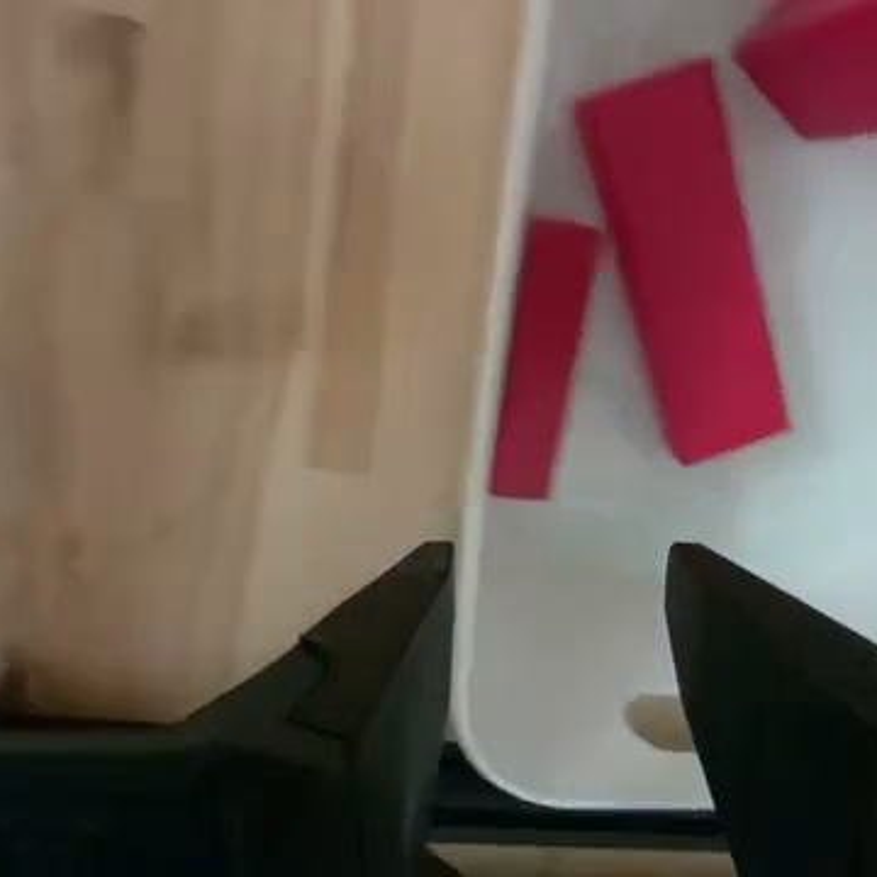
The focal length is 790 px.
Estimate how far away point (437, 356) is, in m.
0.205
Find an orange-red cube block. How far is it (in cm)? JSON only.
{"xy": [863, 64], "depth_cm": 14.8}
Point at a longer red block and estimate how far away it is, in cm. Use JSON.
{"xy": [559, 242], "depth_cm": 18.6}
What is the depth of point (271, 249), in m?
0.190
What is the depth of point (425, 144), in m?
0.187
